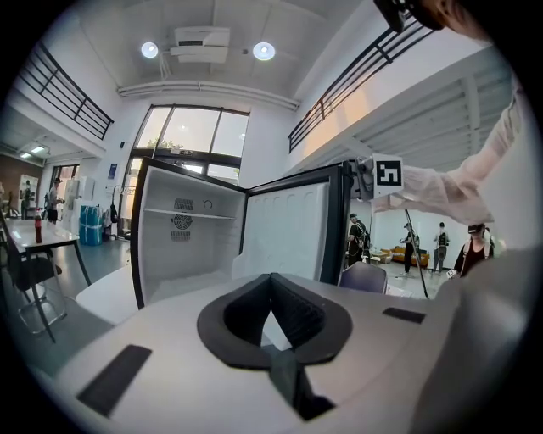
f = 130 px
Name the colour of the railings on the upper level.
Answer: Black
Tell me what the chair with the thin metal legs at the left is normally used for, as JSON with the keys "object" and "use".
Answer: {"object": "chair", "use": "sitting on"}
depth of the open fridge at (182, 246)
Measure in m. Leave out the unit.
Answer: 0.54
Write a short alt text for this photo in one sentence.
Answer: A fisheye view from a gripper facing a small appliance with its door open in a bright, high-ceilinged room.
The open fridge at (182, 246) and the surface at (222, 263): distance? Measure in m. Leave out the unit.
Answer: 0.22
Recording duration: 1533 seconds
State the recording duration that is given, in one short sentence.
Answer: The recording duration is 1533 seconds.
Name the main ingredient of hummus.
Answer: Chickpeas
